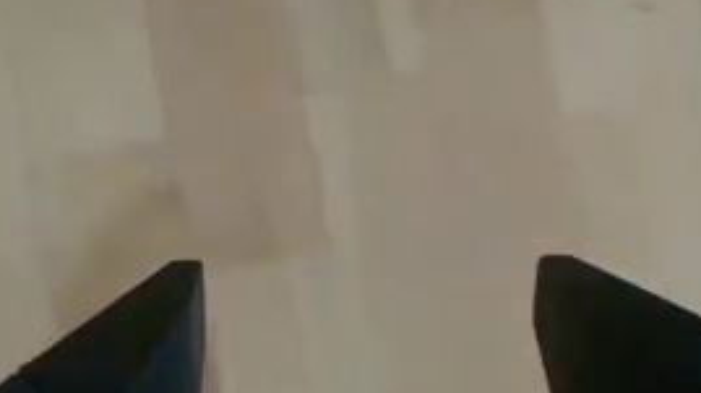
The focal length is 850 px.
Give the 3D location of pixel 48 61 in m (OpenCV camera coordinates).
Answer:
(-0.101, -0.045, 0.276)

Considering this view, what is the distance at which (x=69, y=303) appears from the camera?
0.274 metres

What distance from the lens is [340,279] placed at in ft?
0.965

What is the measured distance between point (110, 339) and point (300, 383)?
21.2cm

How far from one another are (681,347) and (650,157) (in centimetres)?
25.1

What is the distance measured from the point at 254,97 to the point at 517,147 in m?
0.097

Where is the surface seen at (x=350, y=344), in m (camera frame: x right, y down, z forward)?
(-0.001, 0.051, 0.294)

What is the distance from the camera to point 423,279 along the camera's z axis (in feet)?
0.986

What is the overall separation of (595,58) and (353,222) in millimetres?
111

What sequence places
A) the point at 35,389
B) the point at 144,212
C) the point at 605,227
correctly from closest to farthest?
1. the point at 35,389
2. the point at 144,212
3. the point at 605,227

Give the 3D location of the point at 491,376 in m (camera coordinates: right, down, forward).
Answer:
(0.049, 0.063, 0.304)

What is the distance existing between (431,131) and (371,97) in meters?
0.025

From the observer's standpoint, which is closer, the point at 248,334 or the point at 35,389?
the point at 35,389

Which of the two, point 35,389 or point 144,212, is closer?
point 35,389

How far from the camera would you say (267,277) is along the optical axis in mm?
289

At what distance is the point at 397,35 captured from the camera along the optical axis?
30.3 cm

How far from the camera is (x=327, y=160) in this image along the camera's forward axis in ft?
0.968

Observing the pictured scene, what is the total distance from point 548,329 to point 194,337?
0.044 metres

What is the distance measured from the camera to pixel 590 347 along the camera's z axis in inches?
3.74

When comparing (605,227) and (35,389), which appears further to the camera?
(605,227)

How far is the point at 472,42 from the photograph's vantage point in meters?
0.309

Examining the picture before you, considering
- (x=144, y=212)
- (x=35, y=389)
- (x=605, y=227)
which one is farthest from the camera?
(x=605, y=227)

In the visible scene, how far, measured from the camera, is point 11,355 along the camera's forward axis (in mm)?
269
